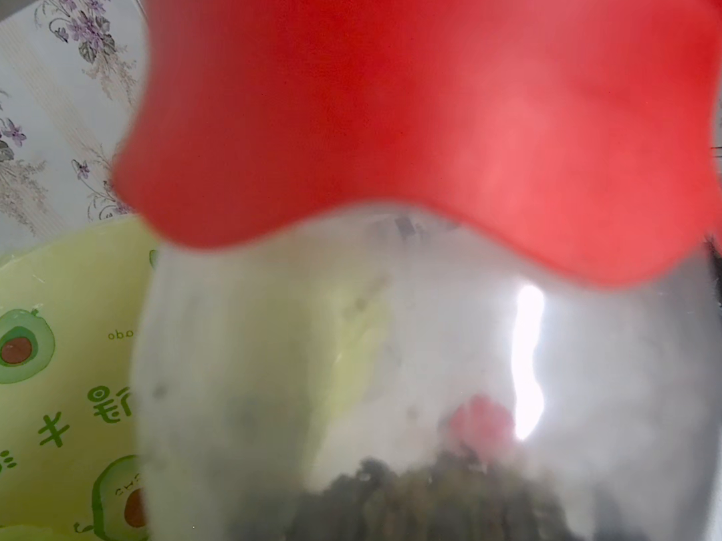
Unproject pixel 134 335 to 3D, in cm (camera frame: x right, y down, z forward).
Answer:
(-15.1, 4.3, 33.6)

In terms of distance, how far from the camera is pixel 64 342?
32.2cm

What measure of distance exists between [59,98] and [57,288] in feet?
1.343

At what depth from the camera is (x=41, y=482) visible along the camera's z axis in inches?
12.75

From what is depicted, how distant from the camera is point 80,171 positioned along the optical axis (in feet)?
2.115

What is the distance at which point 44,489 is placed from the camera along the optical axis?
0.324 meters

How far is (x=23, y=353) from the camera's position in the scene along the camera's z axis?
1.023 ft

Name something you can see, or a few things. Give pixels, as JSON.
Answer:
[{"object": "clear jar", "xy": [420, 371]}]

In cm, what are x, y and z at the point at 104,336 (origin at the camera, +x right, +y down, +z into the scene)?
(-16.7, 4.3, 33.1)

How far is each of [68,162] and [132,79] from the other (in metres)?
0.162

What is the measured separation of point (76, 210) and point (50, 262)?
377 mm

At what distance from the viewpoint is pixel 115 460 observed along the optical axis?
13.99 inches

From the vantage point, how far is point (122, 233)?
306 millimetres

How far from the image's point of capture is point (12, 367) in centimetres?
31.0
